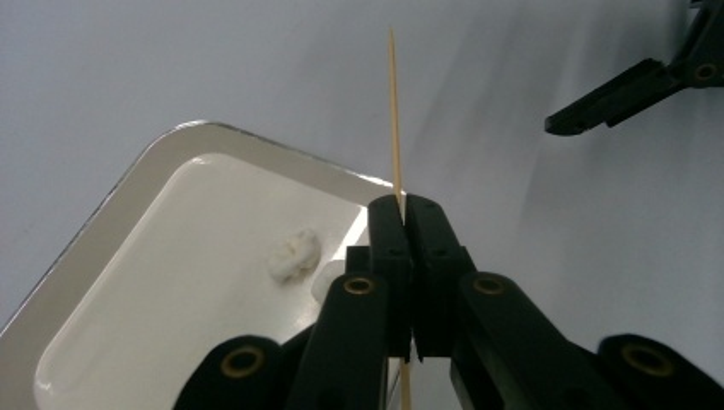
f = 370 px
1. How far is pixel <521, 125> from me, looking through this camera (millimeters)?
201
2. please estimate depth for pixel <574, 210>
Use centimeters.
17.9
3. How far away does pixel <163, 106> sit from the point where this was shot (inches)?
8.4
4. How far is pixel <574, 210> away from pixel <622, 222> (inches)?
0.9
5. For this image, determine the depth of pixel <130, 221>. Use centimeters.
17.8
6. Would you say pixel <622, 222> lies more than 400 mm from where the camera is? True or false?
False.
